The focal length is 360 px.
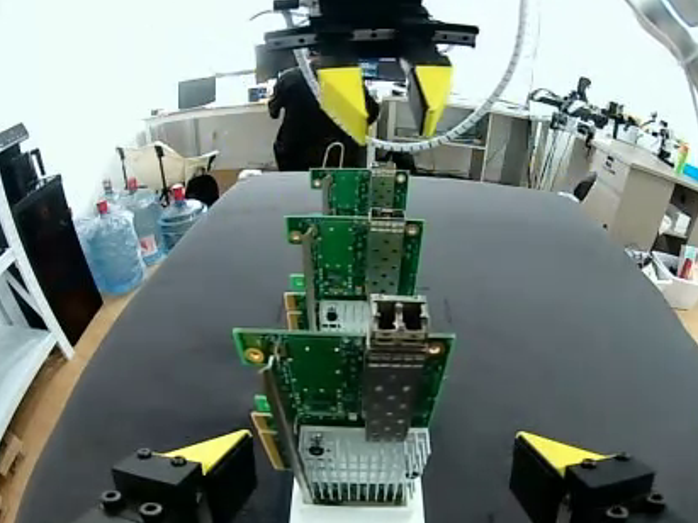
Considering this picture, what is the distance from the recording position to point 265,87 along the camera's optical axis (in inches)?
93.77

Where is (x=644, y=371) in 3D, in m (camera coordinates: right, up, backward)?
(0.295, -0.101, -0.255)

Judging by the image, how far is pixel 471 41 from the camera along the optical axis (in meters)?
0.204

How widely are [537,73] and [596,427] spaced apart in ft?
10.096

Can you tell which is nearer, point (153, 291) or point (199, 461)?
point (199, 461)

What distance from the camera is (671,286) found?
1.394 metres

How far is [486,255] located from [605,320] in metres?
0.171

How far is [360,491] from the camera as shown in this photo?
143 millimetres

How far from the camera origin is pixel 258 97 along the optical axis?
236.9 cm

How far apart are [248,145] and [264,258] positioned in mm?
2946

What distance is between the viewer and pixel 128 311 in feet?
1.110

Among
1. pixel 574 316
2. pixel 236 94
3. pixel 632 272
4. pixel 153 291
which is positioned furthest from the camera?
pixel 236 94

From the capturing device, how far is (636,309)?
338mm

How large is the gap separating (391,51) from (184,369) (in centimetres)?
29.3

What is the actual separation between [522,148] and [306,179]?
2.599 meters

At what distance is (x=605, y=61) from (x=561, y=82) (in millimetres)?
508

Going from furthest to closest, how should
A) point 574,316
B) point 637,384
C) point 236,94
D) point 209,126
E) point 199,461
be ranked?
point 209,126, point 236,94, point 574,316, point 637,384, point 199,461

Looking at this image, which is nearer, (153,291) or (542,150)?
(153,291)

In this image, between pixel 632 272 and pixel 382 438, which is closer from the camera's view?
pixel 382 438

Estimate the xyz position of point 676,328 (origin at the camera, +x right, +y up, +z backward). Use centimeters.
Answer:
(41.3, -7.0, -30.4)

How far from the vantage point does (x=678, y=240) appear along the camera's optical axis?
159.0 centimetres

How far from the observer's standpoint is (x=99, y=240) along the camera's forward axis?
1.443 metres

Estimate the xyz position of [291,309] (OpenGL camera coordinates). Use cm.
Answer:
(-3.2, -2.6, -19.3)
